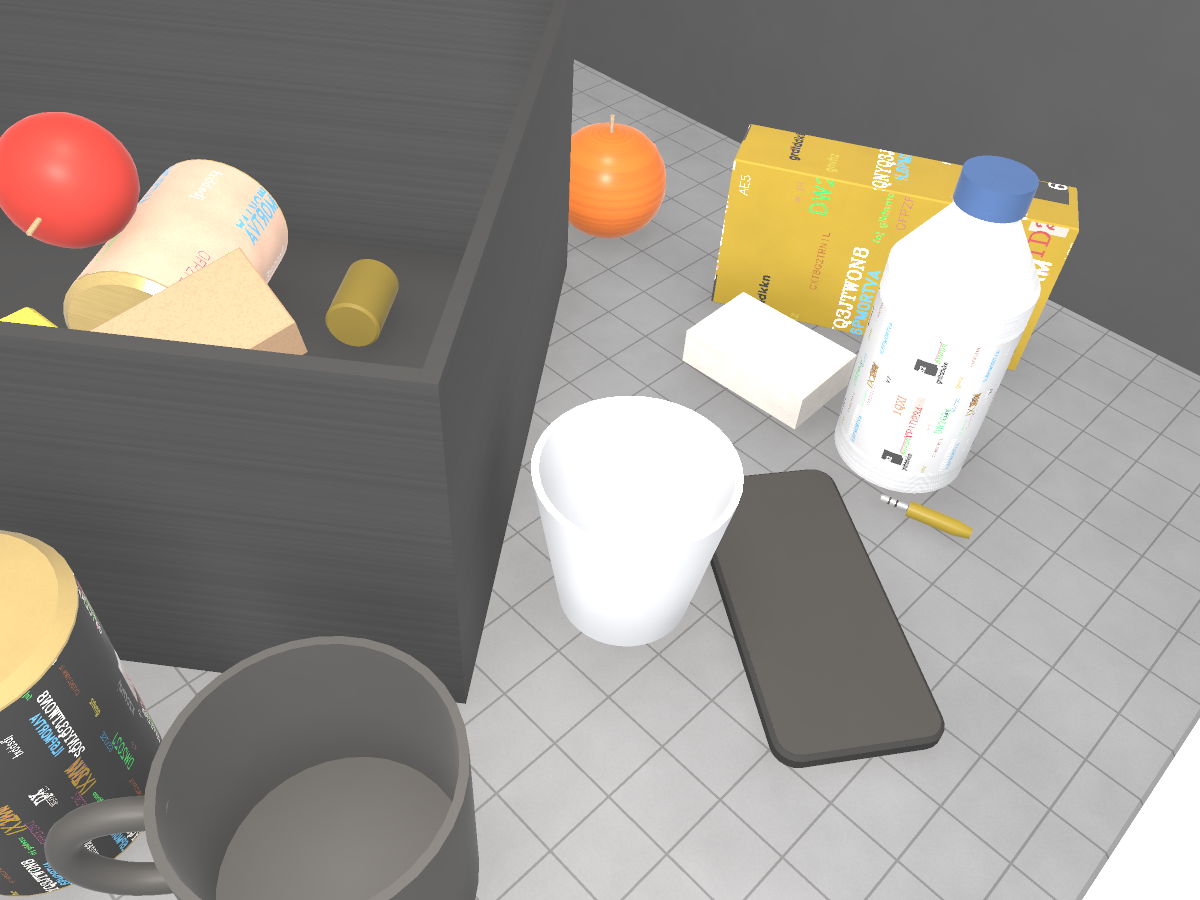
range to pixel (x=114, y=730): 31.8 centimetres
the bottle @ (x=942, y=333) observed depth: 42.0 centimetres
straight-line distance the bottle @ (x=942, y=333) to the box @ (x=768, y=359): 11.3 centimetres
distant one of pixel (x=609, y=220), the phone @ (x=818, y=628): Pixel (x=609, y=220)
est. distance the plug @ (x=930, y=517) to the phone @ (x=818, y=628): 9.1 centimetres
pixel (x=814, y=529) / pixel (x=7, y=746) distance: 32.2 centimetres
pixel (x=25, y=686) distance from pixel (x=609, y=220): 41.2 centimetres
measured distance pixel (x=1021, y=545) to pixel (x=114, y=730): 38.6 centimetres
